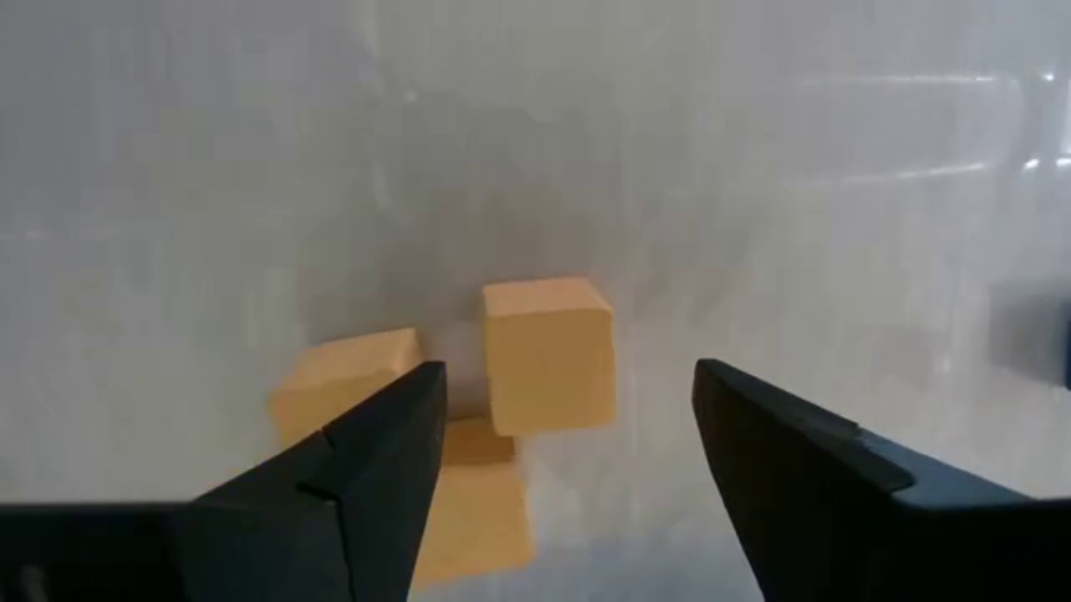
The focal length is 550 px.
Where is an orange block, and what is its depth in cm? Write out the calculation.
Position in the image: (548, 316)
Opposite edges: (485, 360), (612, 352)
Size in pixels = √((612 − 485)² + (360 − 352)²) = 127 px
Physical size ≈ 2.5 cm
Depth = focal length × physical size ÷ size in pixels = 550 × 2.5 ÷ 127 = 10.8 cm
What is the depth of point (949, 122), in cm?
15.0
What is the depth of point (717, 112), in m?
0.144
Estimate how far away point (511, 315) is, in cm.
10.7
